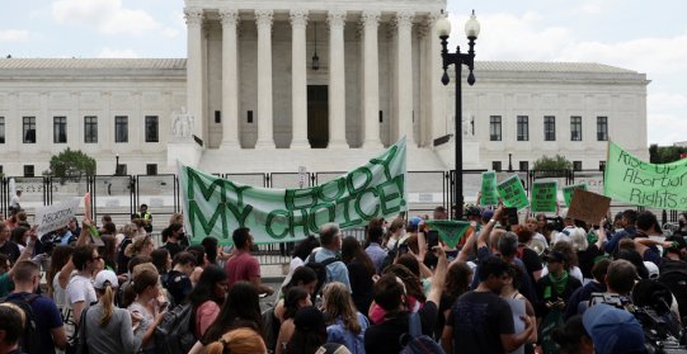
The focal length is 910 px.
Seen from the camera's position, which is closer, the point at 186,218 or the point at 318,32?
the point at 186,218

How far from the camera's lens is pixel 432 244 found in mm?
13143

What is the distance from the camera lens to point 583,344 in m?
5.79

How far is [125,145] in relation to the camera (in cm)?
6967

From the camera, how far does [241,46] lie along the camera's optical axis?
212ft

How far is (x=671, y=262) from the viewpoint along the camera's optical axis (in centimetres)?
930

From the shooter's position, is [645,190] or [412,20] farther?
[412,20]

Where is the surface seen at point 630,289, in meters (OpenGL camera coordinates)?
(2.37, -0.93, -7.49)

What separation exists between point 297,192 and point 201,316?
719 cm

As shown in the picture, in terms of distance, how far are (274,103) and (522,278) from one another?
188 feet

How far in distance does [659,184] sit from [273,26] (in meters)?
50.6

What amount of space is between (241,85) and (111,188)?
80.4 feet

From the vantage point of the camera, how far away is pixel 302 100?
60.2 m

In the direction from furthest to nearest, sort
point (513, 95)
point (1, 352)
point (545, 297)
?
point (513, 95) > point (545, 297) > point (1, 352)

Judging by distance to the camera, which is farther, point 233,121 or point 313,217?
point 233,121

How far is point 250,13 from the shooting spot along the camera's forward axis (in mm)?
60397

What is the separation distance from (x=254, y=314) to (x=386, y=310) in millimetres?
1011

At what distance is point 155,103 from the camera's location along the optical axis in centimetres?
6980

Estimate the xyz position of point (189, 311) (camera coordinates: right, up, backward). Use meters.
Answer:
(-1.30, -1.14, -7.71)

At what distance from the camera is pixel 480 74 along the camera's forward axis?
72763 millimetres

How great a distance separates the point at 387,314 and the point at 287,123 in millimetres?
59296

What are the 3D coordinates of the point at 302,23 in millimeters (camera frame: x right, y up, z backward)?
(-2659, 10055, -59562)

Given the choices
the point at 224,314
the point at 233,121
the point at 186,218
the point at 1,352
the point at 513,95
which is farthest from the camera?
the point at 513,95
